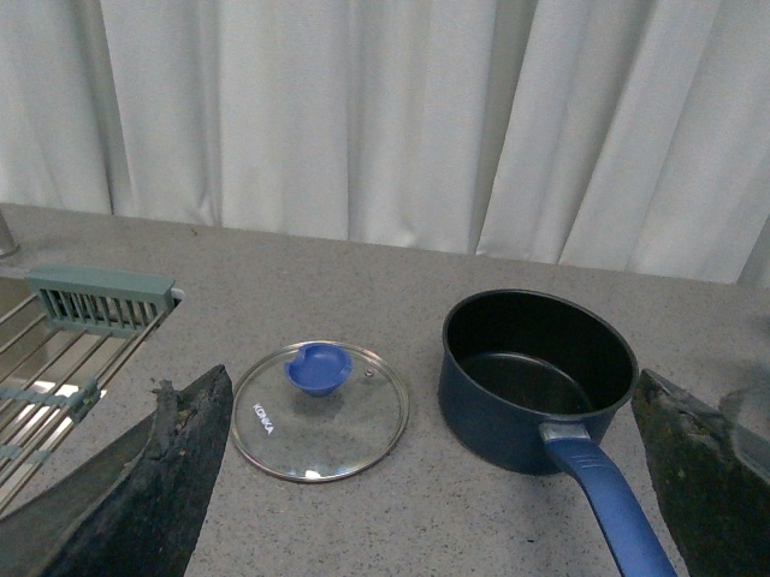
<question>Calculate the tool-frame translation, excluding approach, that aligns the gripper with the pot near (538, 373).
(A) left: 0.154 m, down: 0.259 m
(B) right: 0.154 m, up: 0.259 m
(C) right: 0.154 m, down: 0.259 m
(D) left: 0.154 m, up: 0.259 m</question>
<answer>C</answer>
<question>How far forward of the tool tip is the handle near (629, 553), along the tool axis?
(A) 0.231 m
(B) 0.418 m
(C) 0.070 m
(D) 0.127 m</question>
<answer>C</answer>
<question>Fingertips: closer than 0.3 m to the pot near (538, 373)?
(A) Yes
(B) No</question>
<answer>B</answer>
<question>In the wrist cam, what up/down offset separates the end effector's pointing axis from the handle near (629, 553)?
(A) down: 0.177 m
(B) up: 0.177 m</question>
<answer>A</answer>
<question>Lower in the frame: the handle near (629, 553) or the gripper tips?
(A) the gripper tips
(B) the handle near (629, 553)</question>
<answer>B</answer>
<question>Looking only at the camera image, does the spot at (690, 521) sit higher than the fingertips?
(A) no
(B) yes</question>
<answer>A</answer>
